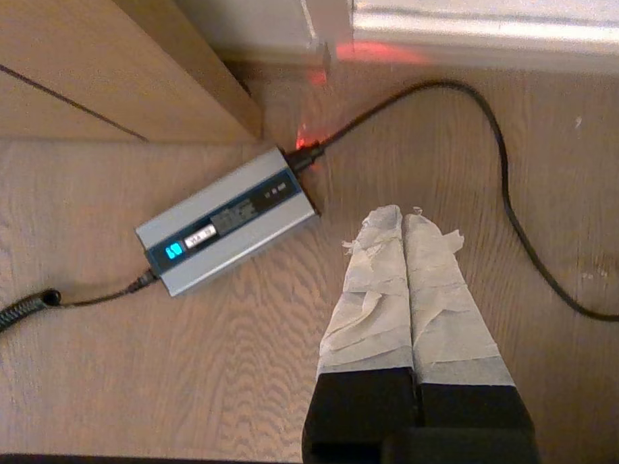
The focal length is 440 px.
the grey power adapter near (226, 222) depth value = 601 mm.
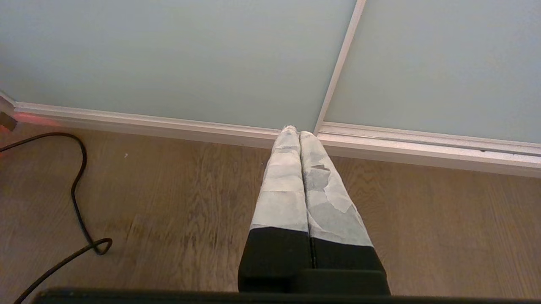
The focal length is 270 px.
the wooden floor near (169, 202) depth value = 742 mm.
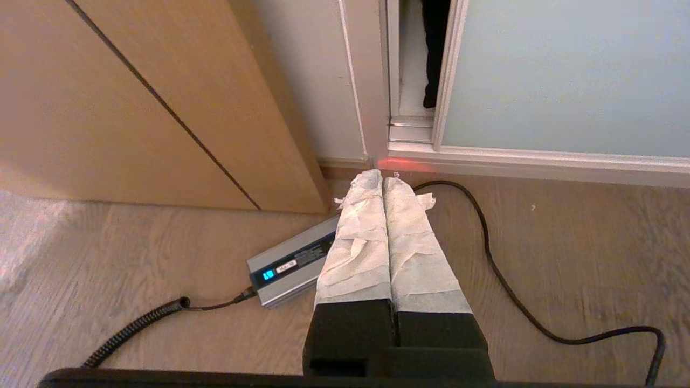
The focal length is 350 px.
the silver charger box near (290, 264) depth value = 732 mm.
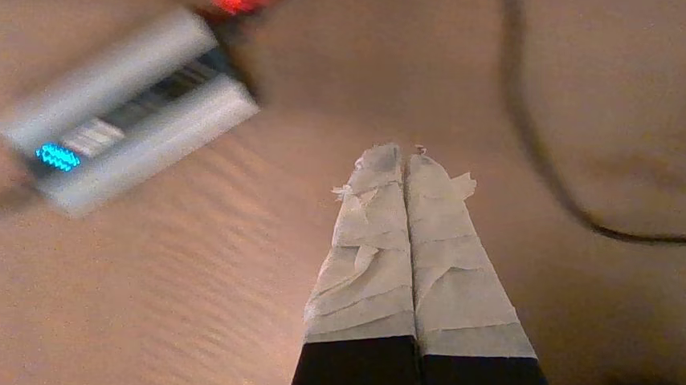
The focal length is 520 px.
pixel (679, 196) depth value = 584 mm.
